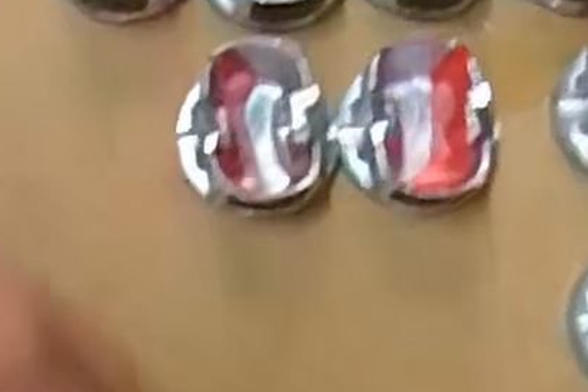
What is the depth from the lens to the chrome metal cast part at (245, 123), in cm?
49.4
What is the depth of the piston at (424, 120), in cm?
49.1
